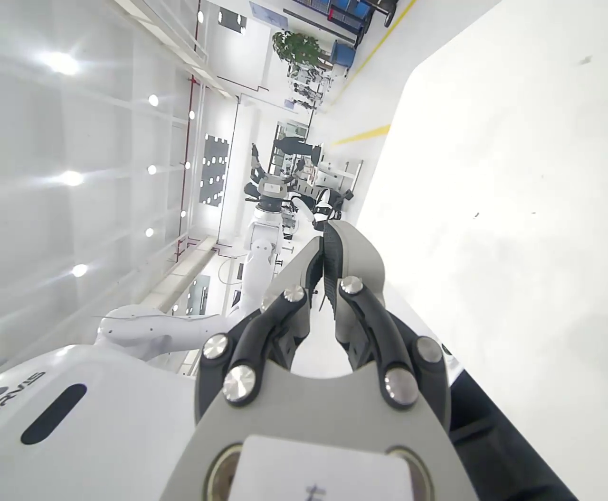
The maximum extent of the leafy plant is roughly 1.08 meters.
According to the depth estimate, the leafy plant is 4.51 meters from the camera.
